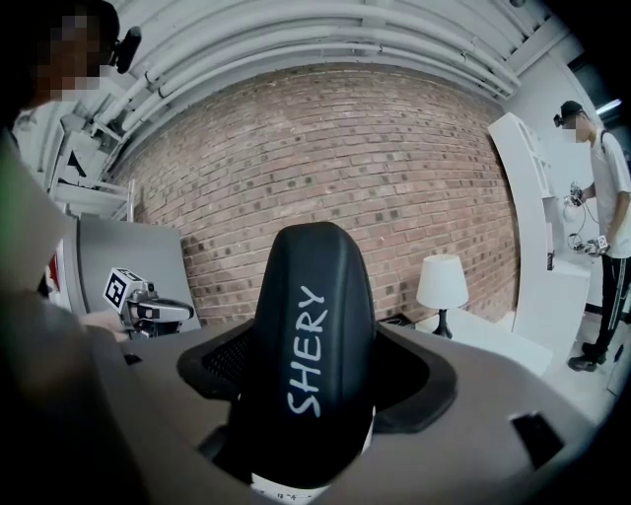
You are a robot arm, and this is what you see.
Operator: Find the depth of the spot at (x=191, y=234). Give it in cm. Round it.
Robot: 69
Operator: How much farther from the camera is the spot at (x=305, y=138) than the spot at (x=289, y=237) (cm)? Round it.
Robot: 56
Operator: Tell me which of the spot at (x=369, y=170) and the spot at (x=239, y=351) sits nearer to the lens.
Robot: spot at (x=239, y=351)
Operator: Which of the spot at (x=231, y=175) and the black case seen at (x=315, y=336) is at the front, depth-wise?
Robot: black case seen at (x=315, y=336)
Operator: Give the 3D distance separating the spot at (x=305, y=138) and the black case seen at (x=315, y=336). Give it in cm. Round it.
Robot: 87
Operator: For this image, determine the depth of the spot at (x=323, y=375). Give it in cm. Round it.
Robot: 6
